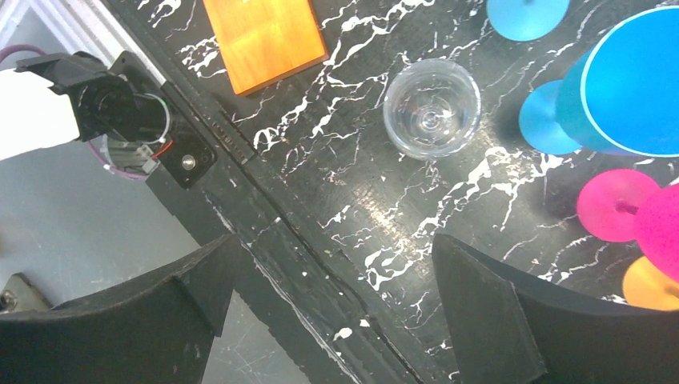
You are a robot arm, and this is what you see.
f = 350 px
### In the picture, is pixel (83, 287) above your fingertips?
No.

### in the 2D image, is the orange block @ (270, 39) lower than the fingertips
No.

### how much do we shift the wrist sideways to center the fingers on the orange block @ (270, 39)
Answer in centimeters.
Looks like 6.8 cm to the left.

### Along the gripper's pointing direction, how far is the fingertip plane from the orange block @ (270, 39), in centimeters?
30.9 cm ahead.

